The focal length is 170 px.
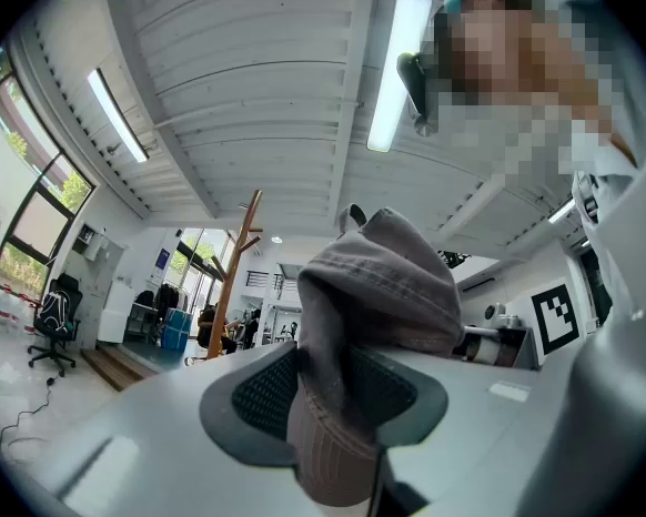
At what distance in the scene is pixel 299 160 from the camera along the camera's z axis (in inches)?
68.43

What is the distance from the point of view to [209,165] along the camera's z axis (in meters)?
1.755

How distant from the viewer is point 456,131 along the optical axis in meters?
1.159

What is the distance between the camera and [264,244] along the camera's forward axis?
290.59 inches

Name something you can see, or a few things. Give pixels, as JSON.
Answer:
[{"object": "ceiling", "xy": [243, 97]}]

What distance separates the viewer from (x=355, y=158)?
65.84 inches

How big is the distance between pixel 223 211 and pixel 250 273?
600.4cm

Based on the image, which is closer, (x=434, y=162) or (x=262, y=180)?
(x=434, y=162)

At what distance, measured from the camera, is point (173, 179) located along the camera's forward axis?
1899 mm

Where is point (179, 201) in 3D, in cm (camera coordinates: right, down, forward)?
(-255.4, -102.1, 235.6)

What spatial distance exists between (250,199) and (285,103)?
148.8cm

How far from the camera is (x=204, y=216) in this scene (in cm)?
246.7

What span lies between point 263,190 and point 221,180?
617 mm

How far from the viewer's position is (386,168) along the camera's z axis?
173.5 cm

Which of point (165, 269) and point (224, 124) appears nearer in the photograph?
point (224, 124)

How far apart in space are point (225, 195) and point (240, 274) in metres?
5.743

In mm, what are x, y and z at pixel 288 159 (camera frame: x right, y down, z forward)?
(-398, -1138, 1733)

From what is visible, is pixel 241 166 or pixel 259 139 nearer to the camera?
pixel 259 139
